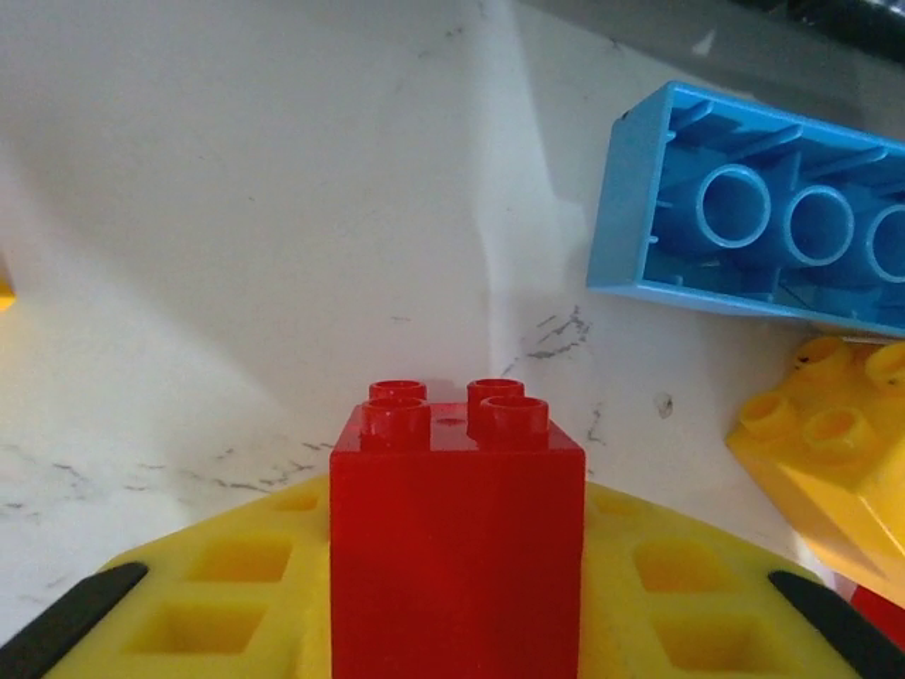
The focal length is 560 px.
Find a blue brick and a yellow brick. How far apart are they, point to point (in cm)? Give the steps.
Blue brick: at (764, 234), depth ≈ 9.2 cm
Yellow brick: at (835, 453), depth ≈ 9.0 cm
Gap in the image plane ≈ 3.8 cm
Depth gap = 9.2 - 9.0 = 0.2 cm
Distance = sqrt(gap in the image plane^2 + depth gap^2) = sqrt(3.8^2 + 0.2^2) = 3.8 cm
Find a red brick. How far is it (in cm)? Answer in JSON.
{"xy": [456, 559], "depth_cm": 6.4}
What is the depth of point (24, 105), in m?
0.089
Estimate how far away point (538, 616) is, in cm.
6.3
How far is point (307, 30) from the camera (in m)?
0.096
